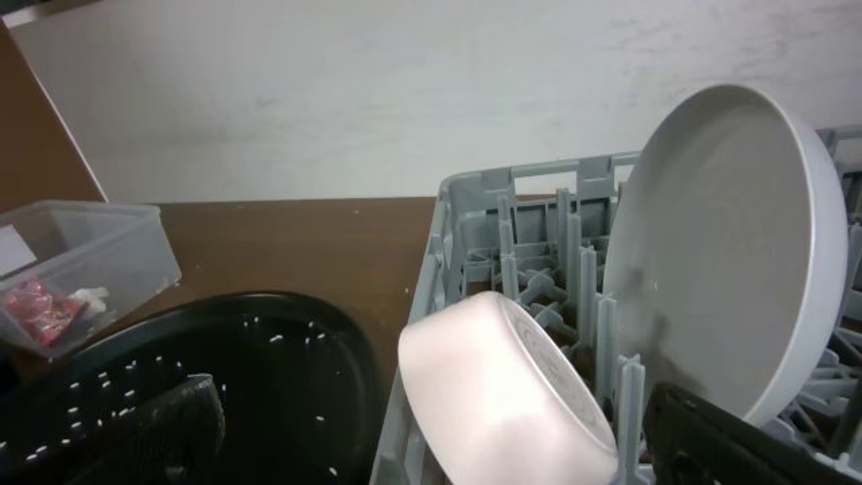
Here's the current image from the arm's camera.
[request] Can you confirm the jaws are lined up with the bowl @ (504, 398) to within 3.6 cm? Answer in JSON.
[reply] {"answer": false}
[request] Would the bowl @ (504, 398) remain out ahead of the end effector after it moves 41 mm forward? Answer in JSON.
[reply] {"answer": true}
